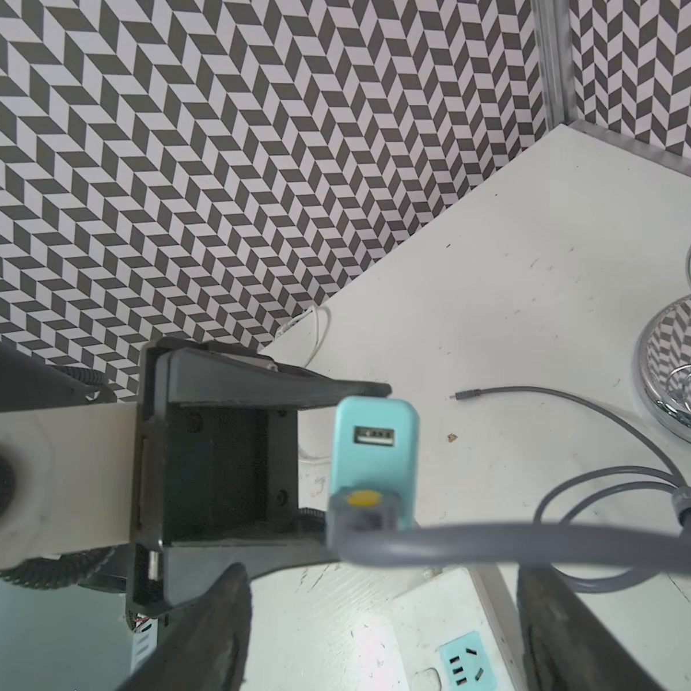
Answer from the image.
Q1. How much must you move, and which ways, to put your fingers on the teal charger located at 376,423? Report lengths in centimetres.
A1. 0.6 cm right, 2.2 cm up, 3.1 cm forward

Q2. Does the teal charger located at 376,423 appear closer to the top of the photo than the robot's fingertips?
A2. Yes

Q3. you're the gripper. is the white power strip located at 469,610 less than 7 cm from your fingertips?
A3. Yes

